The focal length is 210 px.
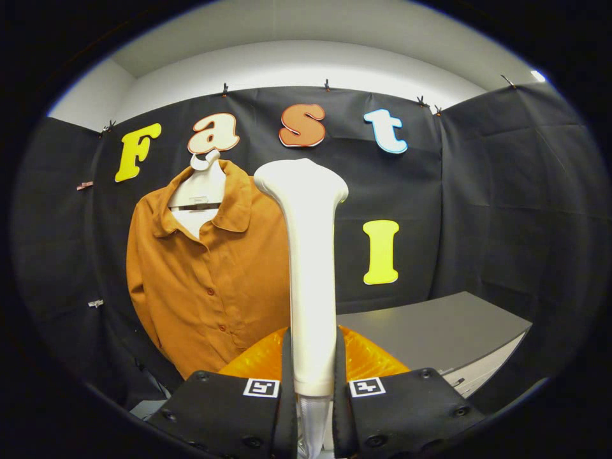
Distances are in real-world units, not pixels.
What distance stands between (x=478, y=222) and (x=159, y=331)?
120.2cm

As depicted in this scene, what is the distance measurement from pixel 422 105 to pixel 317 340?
1286mm

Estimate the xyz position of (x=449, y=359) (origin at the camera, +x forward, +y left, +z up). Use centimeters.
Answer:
(23.8, -26.1, -27.0)

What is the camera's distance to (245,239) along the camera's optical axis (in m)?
0.371

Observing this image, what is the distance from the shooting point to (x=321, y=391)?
0.280 ft

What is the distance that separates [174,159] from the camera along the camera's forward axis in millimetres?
716

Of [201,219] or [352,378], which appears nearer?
[352,378]

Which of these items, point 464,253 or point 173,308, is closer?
point 173,308

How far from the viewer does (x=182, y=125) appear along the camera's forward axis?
0.715 metres

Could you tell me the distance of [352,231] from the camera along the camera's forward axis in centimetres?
81.0

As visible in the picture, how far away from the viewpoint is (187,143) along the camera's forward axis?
2.371 ft

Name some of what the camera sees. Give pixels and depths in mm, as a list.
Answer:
- rust-orange buttoned shirt (210, 280): 359 mm
- grey table (445, 328): 343 mm
- white garment steamer (310, 268): 119 mm

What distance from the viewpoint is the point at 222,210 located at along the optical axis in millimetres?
352

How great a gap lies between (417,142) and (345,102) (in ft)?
1.310

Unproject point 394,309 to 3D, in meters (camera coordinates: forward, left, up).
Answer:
(0.489, -0.239, -0.247)

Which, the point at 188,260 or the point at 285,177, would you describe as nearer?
the point at 285,177

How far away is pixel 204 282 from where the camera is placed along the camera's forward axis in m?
0.358

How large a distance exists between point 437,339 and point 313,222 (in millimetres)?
422
